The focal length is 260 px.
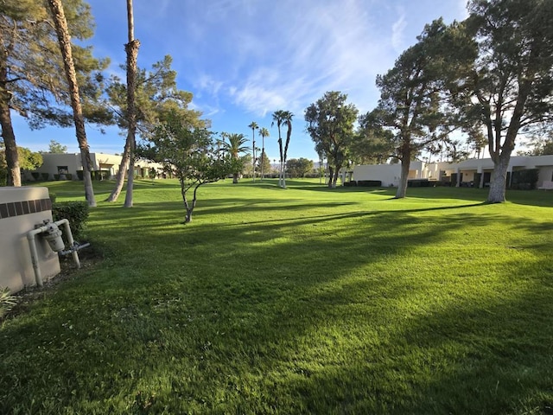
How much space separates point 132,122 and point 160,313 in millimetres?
11247

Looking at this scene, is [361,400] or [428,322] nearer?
[361,400]

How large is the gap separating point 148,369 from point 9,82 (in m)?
16.2

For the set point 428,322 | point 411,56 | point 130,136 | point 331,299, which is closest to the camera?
point 428,322

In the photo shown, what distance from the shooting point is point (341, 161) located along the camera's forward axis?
119 ft

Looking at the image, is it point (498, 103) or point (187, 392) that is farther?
point (498, 103)

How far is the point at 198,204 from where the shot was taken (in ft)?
42.1

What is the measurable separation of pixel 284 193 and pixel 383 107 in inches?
427

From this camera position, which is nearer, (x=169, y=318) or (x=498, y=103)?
(x=169, y=318)

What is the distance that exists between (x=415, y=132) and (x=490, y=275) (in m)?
13.7

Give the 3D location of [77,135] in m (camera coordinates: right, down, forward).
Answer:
(-8.29, -3.00, 10.90)

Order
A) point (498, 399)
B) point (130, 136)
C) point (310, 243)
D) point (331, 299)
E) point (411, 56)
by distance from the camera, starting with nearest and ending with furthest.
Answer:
point (498, 399)
point (331, 299)
point (310, 243)
point (130, 136)
point (411, 56)

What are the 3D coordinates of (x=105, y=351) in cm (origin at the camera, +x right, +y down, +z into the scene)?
(-151, 127, 232)

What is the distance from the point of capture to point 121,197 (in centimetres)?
1800

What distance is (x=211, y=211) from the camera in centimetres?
1035

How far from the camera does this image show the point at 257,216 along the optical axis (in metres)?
9.38

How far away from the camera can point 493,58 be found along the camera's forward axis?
1111 centimetres

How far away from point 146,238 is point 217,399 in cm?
522

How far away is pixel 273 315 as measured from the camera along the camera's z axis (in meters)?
2.93

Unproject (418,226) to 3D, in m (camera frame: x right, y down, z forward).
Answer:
(4.07, 0.56, 7.49)

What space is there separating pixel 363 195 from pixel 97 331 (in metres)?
22.5

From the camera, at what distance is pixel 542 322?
2.69 meters

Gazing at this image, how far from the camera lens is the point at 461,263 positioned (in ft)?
15.0
